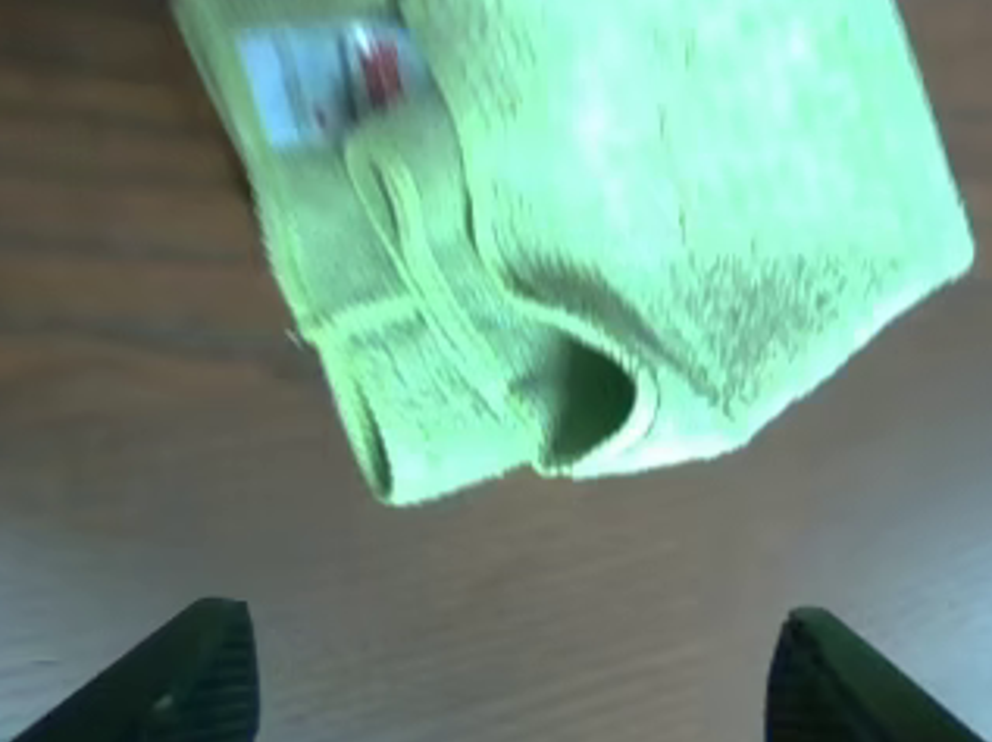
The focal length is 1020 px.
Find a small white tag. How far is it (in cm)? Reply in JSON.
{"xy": [333, 73], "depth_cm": 18.0}
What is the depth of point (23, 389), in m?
0.18
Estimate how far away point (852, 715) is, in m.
0.07
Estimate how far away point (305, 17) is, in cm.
18.0
